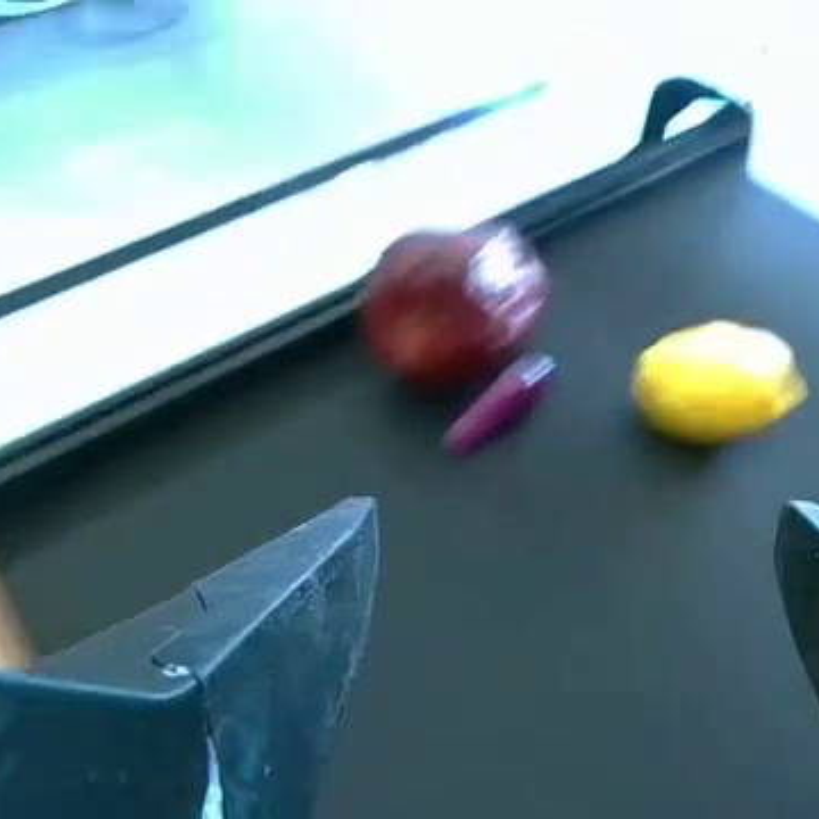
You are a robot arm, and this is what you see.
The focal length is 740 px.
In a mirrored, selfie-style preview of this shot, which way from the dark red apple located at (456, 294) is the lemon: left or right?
left
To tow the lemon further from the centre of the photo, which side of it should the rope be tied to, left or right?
right
